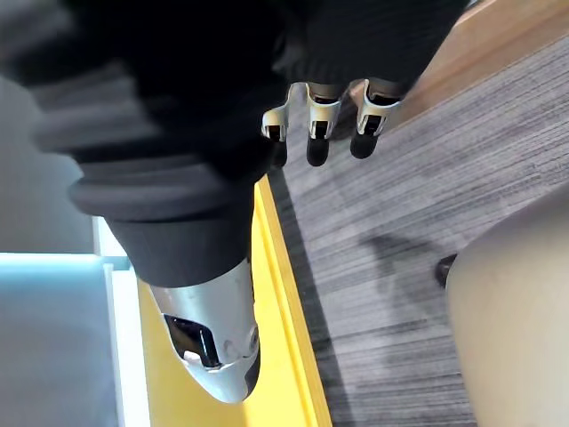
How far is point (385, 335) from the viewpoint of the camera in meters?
0.591

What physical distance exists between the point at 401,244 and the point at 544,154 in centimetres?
29.4

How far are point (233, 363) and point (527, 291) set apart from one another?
0.349ft

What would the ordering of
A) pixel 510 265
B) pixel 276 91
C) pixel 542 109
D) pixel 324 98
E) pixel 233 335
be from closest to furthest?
1. pixel 276 91
2. pixel 233 335
3. pixel 510 265
4. pixel 324 98
5. pixel 542 109

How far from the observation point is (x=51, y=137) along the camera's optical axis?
0.050 m

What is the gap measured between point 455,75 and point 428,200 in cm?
24.9

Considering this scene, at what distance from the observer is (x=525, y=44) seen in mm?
503

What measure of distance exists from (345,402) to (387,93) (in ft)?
2.258

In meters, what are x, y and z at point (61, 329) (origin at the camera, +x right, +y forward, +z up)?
(-0.670, 0.841, -0.330)

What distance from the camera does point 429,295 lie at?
557mm

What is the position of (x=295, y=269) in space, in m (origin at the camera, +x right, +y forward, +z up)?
(0.050, 0.731, -0.125)

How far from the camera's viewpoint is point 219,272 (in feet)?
0.217

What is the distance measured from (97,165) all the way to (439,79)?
2.155ft

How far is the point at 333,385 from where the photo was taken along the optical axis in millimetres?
638

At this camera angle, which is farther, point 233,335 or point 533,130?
point 533,130

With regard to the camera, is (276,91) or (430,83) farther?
(430,83)

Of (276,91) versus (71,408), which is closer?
(276,91)

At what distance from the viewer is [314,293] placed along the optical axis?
0.694 m

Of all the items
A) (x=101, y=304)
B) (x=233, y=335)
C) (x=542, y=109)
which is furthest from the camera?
(x=101, y=304)

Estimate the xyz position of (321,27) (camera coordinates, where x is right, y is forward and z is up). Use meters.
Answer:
(0.008, 0.051, 0.037)

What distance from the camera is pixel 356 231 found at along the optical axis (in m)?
0.654

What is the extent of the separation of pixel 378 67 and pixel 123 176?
6.5 centimetres

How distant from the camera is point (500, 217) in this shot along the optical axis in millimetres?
512
